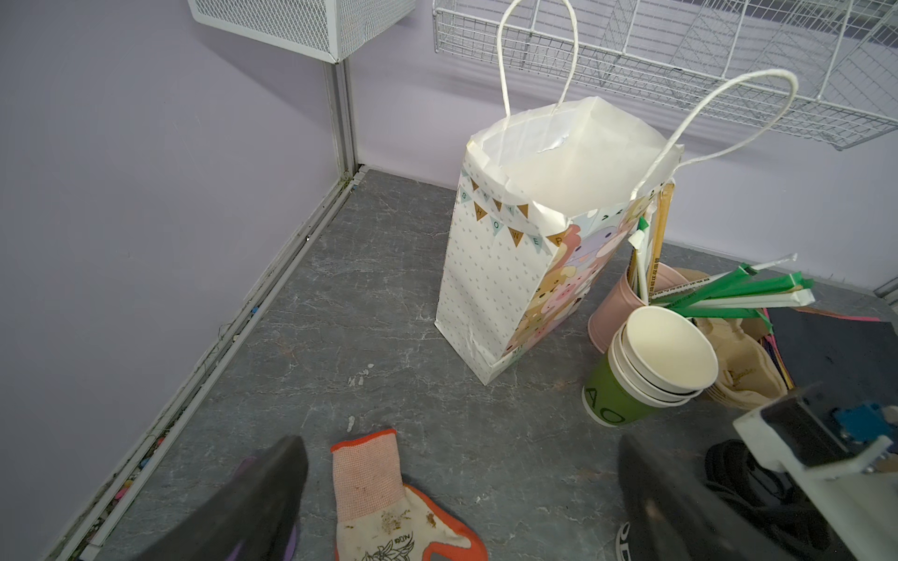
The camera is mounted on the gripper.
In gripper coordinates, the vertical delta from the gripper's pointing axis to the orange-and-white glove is 10 inches down.
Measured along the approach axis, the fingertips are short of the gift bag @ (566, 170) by 15 inches.
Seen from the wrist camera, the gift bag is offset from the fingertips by 6 inches right.
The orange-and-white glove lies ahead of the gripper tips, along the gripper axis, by 4 inches.
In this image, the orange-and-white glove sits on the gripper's left.
